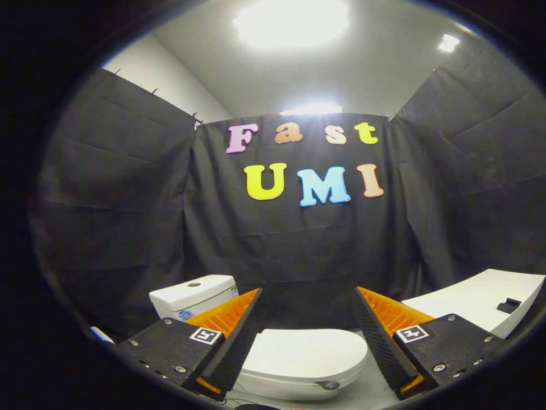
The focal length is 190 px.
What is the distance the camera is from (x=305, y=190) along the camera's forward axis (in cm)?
129.8

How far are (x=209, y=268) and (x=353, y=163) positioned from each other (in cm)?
138.5

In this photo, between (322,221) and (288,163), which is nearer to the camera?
(322,221)

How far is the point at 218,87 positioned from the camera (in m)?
2.94

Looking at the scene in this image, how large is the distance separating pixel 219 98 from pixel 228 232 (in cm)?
358.8

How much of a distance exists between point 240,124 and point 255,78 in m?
1.98

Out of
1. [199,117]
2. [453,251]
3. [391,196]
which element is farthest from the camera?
[199,117]

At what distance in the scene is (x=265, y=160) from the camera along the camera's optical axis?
150.0cm

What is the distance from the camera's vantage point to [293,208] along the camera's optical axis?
4.133 ft

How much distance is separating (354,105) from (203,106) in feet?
9.49

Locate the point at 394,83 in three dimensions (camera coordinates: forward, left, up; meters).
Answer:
(2.084, -1.946, 2.575)

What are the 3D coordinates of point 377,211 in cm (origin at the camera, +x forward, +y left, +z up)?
(113.7, -71.2, -4.7)

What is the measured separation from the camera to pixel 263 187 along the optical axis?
4.548 feet

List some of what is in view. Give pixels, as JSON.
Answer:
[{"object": "toilet lid", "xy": [307, 353]}, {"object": "cistern", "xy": [190, 294]}, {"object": "white table", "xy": [472, 302]}]

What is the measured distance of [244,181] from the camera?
1.44m

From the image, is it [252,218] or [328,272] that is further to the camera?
[252,218]

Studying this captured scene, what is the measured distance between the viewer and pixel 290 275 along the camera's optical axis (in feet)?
3.61

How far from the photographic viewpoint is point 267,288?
110.1cm
